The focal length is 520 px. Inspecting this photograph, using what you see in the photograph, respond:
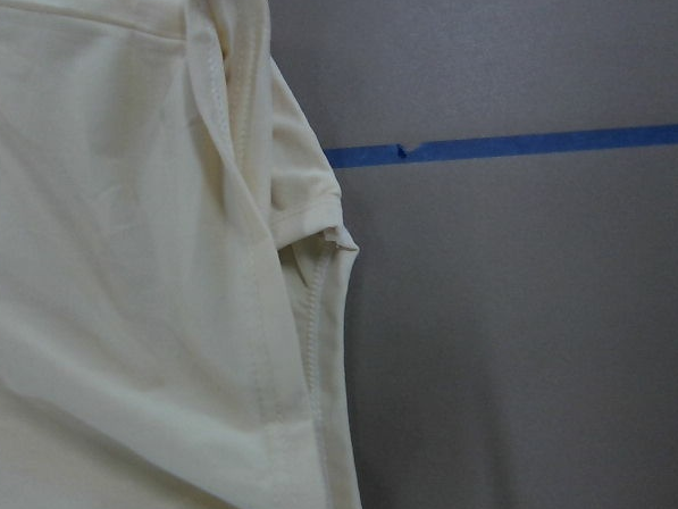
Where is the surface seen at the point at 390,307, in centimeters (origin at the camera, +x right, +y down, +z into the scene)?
(2.3, 2.4, 23.8)

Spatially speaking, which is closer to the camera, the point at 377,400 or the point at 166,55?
the point at 377,400

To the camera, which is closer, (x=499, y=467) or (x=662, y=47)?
(x=499, y=467)

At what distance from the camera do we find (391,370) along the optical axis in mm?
233

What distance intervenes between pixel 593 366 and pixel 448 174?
0.108m

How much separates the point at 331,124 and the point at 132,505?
187mm

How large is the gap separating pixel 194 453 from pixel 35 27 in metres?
0.221

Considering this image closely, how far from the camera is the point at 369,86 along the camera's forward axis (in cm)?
25.9

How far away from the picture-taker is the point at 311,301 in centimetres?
23.7

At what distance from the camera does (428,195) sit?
0.813 ft

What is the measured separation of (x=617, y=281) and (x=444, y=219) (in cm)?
8.3

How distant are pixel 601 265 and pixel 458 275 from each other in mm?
66

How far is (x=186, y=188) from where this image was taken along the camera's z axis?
9.32 inches

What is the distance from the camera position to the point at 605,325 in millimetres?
234

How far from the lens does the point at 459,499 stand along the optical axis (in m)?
0.222

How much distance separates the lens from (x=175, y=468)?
0.210 metres

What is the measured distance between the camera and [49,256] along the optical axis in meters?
0.235

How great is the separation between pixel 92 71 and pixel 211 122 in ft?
0.286

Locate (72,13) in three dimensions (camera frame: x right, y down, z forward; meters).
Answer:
(-0.133, -0.121, 0.262)

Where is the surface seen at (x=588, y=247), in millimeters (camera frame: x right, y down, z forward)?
(115, -3, 241)
